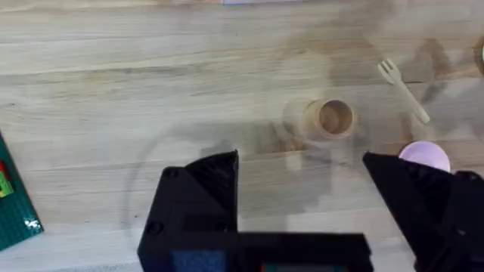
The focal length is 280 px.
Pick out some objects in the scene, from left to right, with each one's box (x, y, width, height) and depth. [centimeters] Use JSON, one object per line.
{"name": "wooden cup", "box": [299, 99, 57, 40], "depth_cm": 39.5}
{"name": "beige plastic fork", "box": [378, 59, 52, 65], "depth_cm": 41.6}
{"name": "pink bowl", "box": [399, 141, 52, 31], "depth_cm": 40.3}

